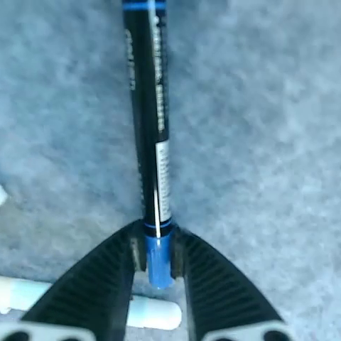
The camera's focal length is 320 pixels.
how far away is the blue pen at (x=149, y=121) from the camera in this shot 3.4 in
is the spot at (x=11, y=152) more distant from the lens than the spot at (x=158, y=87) Yep
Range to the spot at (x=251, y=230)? 4.5 in
